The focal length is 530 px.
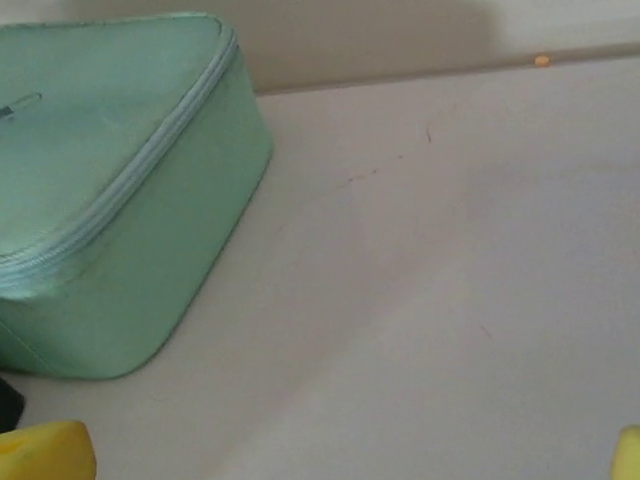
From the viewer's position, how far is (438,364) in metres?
0.247

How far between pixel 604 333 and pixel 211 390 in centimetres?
19.2

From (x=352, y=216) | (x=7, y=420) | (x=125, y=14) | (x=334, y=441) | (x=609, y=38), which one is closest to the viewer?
(x=334, y=441)

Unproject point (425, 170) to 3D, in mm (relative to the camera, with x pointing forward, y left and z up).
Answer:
(346, -70, 45)

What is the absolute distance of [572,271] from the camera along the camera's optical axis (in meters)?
0.268

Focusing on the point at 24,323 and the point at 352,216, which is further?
the point at 352,216

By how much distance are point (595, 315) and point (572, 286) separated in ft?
0.067

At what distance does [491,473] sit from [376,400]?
0.193ft

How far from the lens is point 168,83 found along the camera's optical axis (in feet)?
0.987

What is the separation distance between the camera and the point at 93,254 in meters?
0.235

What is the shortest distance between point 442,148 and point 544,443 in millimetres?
209

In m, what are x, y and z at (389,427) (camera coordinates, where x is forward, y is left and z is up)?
(0.230, -0.031, -0.083)

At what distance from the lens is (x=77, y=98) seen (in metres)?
0.315

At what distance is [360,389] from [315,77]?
317 mm

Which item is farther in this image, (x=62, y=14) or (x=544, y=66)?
(x=62, y=14)

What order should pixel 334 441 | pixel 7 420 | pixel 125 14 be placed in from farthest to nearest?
pixel 125 14 > pixel 7 420 > pixel 334 441

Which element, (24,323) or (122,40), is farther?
(122,40)

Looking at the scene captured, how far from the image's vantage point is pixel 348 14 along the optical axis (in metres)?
0.436

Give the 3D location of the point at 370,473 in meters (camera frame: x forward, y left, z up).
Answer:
(0.217, -0.022, -0.099)

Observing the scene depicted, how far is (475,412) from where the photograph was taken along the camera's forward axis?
0.742ft

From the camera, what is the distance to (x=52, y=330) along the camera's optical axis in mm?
244

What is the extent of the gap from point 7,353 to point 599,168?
0.349 meters

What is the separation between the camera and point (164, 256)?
0.276 m
